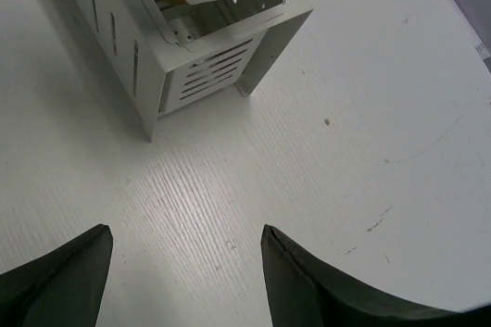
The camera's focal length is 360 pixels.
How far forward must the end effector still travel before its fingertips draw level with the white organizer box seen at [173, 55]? approximately 10.5 centimeters
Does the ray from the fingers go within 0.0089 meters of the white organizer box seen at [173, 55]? no
